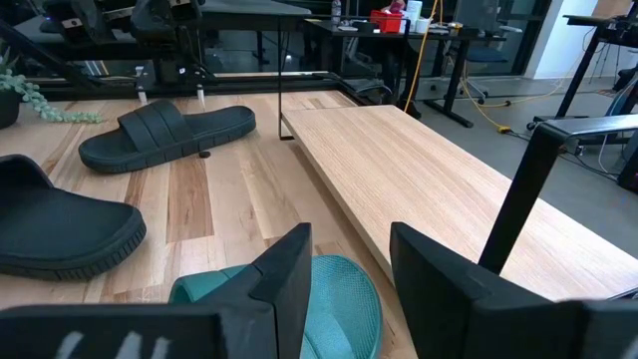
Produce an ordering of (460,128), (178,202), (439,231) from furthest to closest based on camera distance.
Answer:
(460,128) > (178,202) > (439,231)

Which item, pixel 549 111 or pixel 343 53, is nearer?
pixel 343 53

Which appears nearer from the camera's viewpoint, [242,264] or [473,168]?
[242,264]

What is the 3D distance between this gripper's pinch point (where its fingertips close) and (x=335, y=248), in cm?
20.9

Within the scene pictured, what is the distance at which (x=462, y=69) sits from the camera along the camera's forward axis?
3308 millimetres

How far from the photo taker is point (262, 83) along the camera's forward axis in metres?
0.744

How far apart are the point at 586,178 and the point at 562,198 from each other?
51.0 cm

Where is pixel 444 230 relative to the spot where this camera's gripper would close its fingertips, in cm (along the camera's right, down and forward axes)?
(9.1, 2.4, 16.3)

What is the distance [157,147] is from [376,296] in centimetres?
33.4

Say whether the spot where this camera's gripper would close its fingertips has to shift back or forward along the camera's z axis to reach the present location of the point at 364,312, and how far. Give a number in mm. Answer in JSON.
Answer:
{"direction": "forward", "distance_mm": 108}

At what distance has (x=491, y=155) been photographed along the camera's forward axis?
2686mm

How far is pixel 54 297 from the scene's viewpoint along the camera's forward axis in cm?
24.3

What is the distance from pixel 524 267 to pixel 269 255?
0.240 m

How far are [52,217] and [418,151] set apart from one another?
0.382 metres

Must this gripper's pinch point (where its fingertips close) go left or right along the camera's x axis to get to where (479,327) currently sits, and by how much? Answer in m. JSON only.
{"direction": "right", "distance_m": 0.017}

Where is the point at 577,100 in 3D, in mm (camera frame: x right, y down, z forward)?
(3017, -950, 3786)

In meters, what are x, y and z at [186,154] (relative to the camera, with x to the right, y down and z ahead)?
(-0.190, -0.036, 0.447)

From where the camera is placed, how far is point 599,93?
403.4 cm

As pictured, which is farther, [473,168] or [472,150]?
[472,150]

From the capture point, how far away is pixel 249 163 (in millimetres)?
444

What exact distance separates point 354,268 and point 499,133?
340.2cm

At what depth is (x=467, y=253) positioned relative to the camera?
0.824ft

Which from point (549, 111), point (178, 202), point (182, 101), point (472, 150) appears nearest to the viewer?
point (178, 202)

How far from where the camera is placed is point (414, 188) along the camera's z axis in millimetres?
326

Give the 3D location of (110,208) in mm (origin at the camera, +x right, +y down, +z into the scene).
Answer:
(-191, 26, 286)

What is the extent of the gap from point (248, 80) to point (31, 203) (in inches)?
21.30

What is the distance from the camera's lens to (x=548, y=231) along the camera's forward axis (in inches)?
11.22
